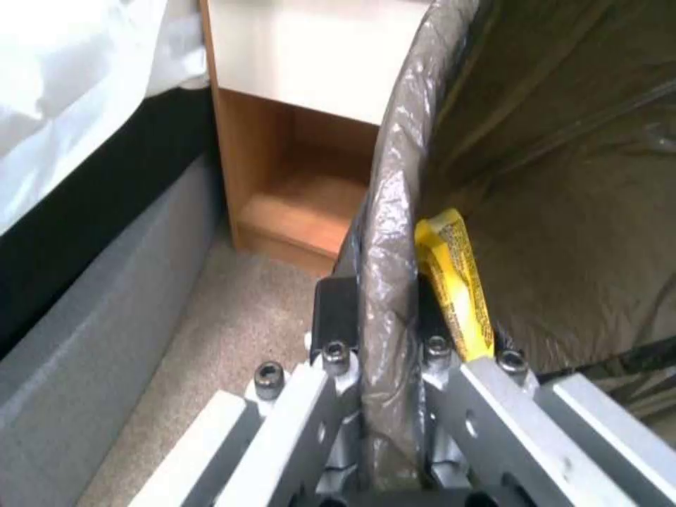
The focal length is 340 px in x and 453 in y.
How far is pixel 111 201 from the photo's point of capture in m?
0.470

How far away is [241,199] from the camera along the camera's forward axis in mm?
739

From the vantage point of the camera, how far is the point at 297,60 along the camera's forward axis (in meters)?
0.519

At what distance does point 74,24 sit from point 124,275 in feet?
0.896

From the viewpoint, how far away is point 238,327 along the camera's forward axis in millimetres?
651

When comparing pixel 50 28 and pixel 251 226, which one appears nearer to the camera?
pixel 50 28

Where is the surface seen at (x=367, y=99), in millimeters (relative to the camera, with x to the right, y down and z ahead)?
(47, -176, 514)

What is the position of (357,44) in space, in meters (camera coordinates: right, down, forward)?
(0.031, -0.224, 0.480)

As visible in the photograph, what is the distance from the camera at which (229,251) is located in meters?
0.767

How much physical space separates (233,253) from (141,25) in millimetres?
445

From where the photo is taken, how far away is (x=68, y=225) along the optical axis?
0.417 metres

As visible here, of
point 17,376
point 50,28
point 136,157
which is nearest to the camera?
point 50,28

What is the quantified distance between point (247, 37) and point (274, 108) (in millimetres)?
257

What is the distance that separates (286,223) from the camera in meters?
0.732

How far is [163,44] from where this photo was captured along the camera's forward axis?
47.8cm

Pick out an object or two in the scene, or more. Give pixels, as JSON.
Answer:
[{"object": "yellow wrapper", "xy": [457, 282]}]

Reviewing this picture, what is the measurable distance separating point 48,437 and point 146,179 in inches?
11.32

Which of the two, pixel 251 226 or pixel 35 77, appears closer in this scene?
pixel 35 77
